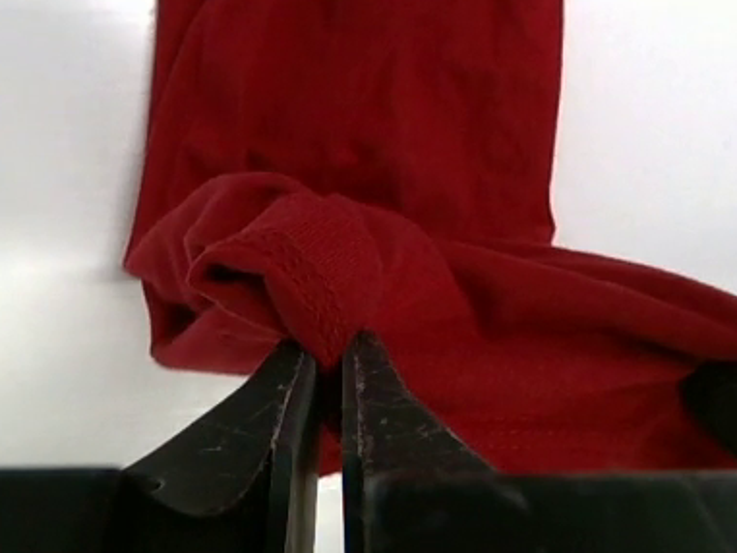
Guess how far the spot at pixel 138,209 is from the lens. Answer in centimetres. Around 25.2 cm.
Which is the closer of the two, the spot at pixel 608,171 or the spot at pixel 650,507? Pretty sure it's the spot at pixel 650,507.
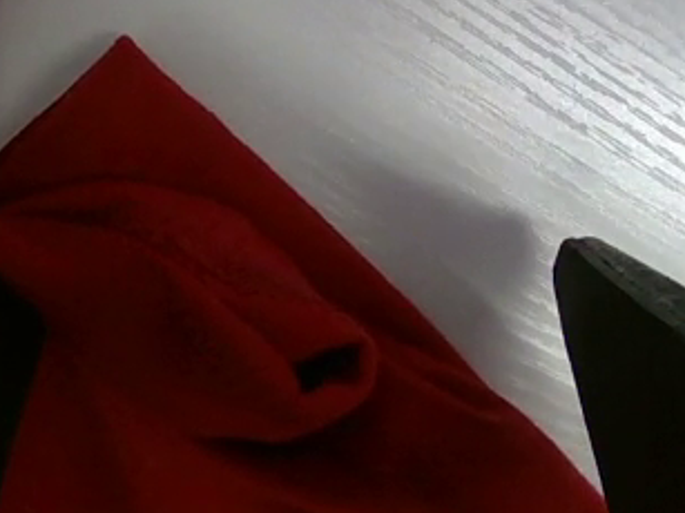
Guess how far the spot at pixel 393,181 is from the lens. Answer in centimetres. Around 15.8 cm.
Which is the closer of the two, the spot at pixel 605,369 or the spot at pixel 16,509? Pretty sure it's the spot at pixel 605,369.
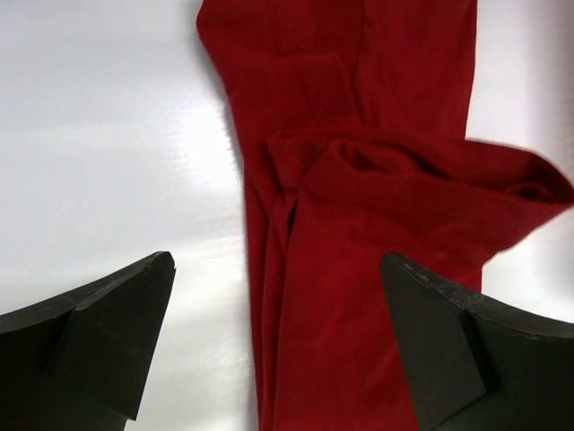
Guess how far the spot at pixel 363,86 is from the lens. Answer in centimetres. Around 21.5 cm.
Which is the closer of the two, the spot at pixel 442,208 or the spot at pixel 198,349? Pretty sure it's the spot at pixel 442,208.
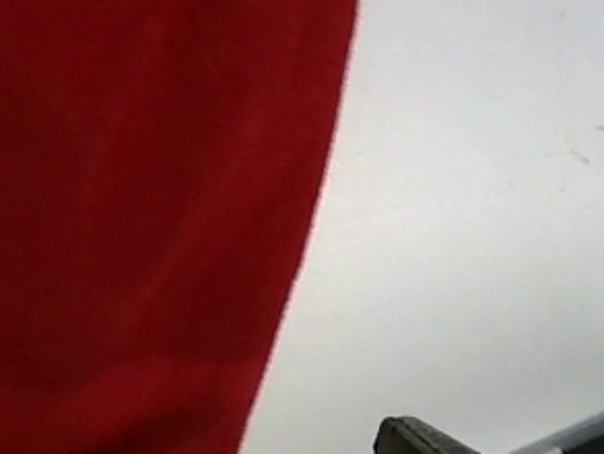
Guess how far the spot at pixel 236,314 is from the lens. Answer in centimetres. Around 16.5 cm.
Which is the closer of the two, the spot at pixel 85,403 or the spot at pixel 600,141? Pretty sure it's the spot at pixel 85,403.
